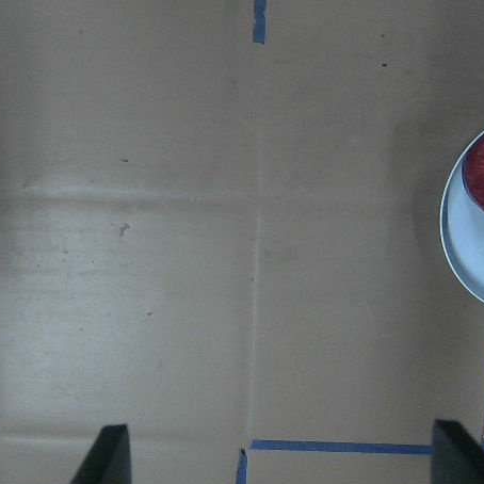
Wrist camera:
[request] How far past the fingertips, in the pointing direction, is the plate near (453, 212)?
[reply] 28.5 cm
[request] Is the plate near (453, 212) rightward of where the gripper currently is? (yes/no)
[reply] Yes
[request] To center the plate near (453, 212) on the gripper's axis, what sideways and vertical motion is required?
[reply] Right 17.2 cm, up 6.8 cm
